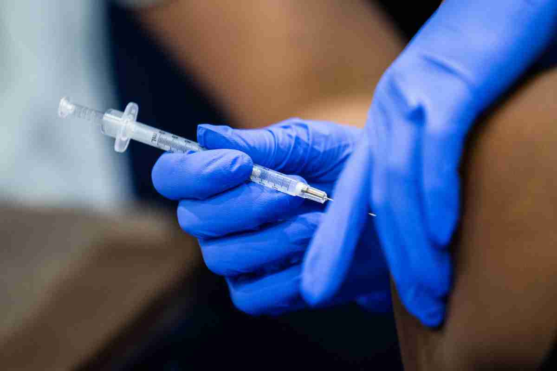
1. camera to the blue nitrile glove @ (266,214) longer than camera to the spot at (343,257)? Yes or no?
yes
2. Can you tell if the spot at (483,310) is more than 20 centimetres away from the camera? Yes or no?
no
3. Give me the range from the camera to the spot at (277,63).
32.4 centimetres
4. Give the depth of the spot at (188,221) relative to the camera.
23.0 centimetres
5. Measure the spot at (277,63) to the blue nitrile glove @ (266,214), straight line.
13.2 centimetres
6. how far away is the spot at (343,257) from the spot at (188,221)
7.8 centimetres
